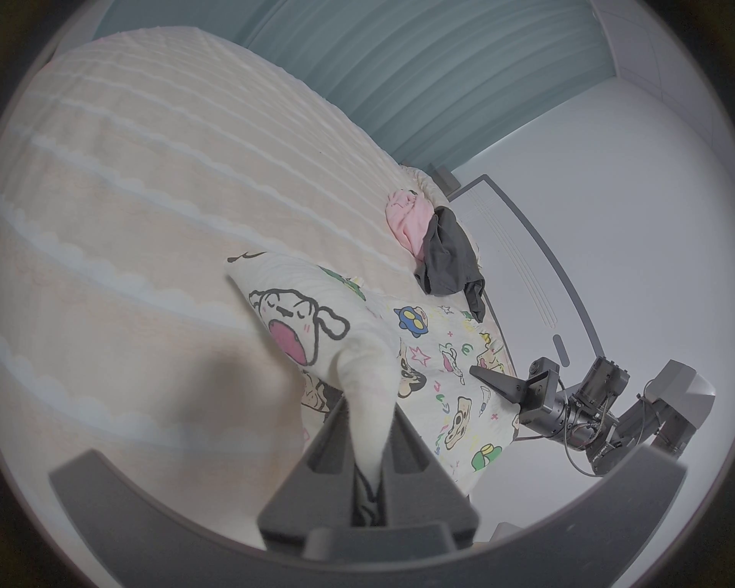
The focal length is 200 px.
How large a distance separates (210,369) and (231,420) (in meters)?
0.033

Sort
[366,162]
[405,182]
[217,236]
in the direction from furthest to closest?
[405,182] → [366,162] → [217,236]

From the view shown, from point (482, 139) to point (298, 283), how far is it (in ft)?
6.378

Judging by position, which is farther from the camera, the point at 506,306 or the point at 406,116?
the point at 406,116

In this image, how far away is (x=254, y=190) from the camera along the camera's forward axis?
0.182 metres

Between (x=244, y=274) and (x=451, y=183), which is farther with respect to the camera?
(x=451, y=183)

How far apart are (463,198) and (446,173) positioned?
34.6cm

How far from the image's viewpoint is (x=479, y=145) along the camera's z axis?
4.152 feet

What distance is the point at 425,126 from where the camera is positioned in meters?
1.144

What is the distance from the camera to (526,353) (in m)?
0.773

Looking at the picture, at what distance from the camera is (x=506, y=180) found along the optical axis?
1.086 m

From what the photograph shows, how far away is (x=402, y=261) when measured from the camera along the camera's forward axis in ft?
1.256

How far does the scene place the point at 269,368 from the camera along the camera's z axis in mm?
124

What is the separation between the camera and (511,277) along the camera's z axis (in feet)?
3.052

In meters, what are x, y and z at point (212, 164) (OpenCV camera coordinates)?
(-0.161, -0.135, 0.151)

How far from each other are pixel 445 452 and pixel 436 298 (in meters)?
0.338

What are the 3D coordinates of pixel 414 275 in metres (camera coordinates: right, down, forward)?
(0.097, -0.039, 0.395)

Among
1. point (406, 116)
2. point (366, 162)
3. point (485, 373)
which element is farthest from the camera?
point (406, 116)

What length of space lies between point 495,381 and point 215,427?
0.861ft

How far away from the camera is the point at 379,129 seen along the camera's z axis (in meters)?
1.128

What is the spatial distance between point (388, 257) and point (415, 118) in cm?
138.8

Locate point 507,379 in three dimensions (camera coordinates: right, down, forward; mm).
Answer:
(168, 102, 196)

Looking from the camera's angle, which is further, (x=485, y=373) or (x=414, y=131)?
(x=414, y=131)
